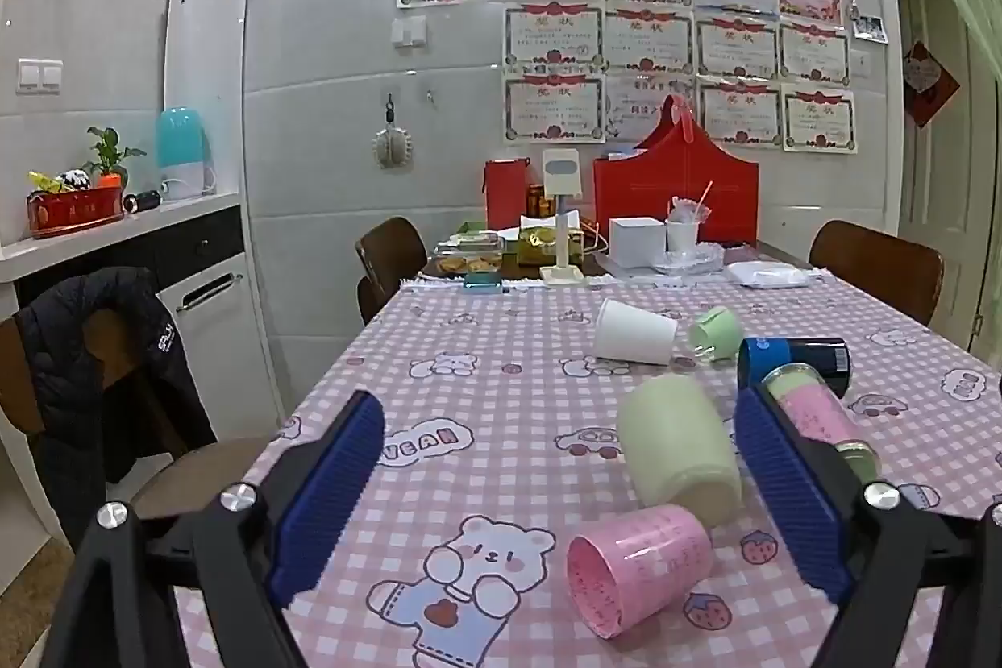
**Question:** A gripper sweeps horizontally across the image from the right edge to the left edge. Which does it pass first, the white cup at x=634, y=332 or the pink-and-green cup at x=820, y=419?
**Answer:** the pink-and-green cup

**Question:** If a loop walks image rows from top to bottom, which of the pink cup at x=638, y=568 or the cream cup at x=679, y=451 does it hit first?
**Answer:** the cream cup

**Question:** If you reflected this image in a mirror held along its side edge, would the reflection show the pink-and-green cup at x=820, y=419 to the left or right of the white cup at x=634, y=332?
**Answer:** left

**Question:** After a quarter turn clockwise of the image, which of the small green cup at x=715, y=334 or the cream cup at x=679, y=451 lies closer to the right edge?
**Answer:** the small green cup

